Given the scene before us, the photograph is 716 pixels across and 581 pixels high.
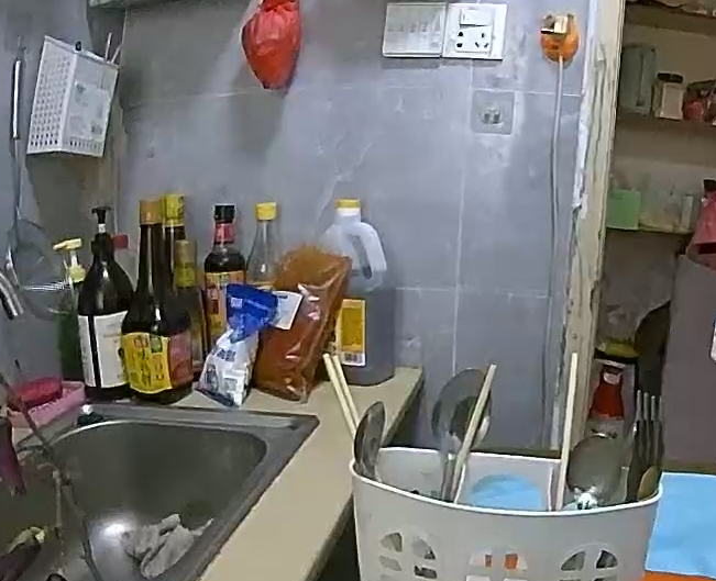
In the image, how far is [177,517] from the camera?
83.0 cm

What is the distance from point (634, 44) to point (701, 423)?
1356mm

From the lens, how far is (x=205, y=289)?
3.311 ft

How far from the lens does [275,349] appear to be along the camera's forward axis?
35.90 inches

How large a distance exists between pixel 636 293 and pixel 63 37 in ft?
6.035

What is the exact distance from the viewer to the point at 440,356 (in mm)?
1013

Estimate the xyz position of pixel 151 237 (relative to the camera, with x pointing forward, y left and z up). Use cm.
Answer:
(87.7, 27.9, 7.9)

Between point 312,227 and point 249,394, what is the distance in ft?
0.885

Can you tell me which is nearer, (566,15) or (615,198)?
(566,15)

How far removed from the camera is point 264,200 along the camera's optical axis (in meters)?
1.042

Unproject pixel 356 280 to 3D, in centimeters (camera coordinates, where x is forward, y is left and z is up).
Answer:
(93.4, 0.2, 1.4)

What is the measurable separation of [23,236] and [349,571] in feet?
2.166

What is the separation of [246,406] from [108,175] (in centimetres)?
46.3

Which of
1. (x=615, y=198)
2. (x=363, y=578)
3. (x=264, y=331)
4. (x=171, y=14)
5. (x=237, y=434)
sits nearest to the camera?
(x=363, y=578)

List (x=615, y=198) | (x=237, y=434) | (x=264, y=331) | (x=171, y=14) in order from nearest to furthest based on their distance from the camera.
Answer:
1. (x=237, y=434)
2. (x=264, y=331)
3. (x=171, y=14)
4. (x=615, y=198)

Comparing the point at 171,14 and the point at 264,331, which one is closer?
the point at 264,331

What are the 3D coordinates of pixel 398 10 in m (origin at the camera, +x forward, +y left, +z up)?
(0.937, -0.036, 0.413)

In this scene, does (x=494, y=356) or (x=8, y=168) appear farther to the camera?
(x=494, y=356)

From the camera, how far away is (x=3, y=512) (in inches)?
24.57

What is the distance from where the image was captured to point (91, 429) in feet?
2.749

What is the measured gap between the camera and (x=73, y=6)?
920 millimetres

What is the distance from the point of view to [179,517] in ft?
2.730

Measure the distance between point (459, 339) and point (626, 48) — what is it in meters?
1.576
